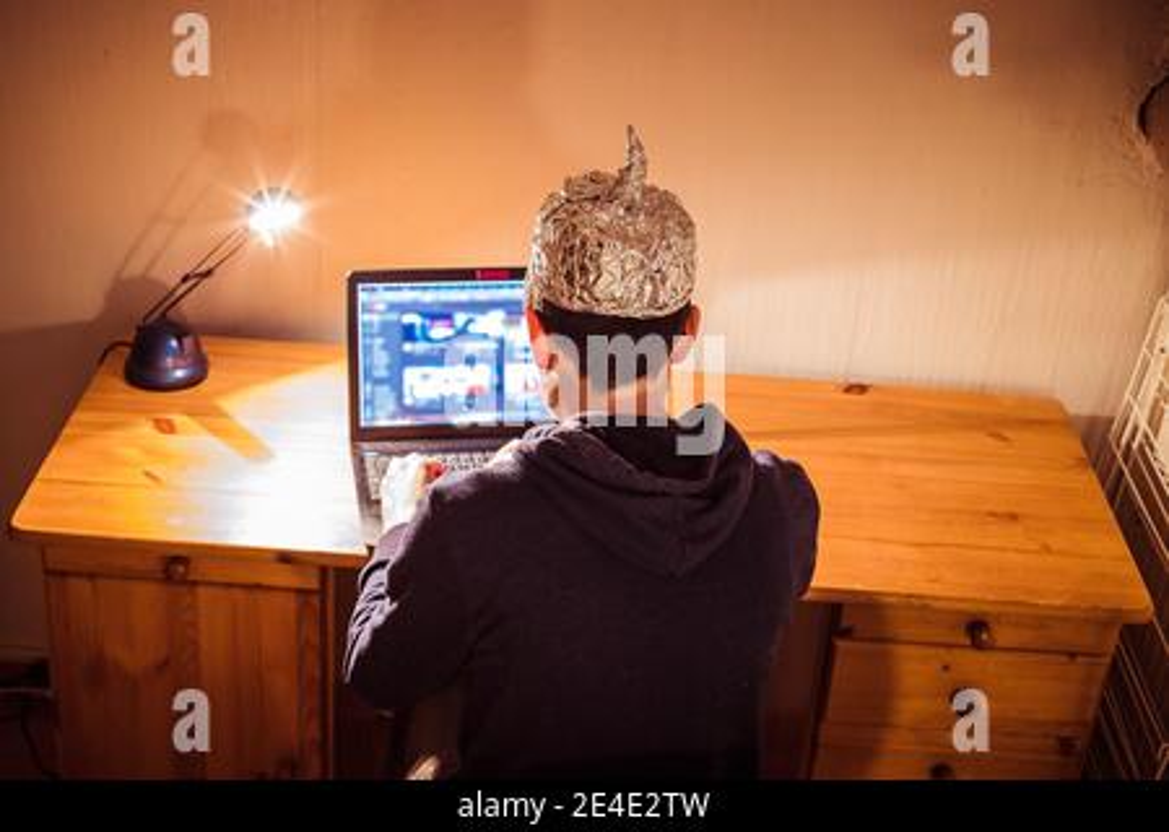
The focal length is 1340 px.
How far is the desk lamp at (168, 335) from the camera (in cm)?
213.9
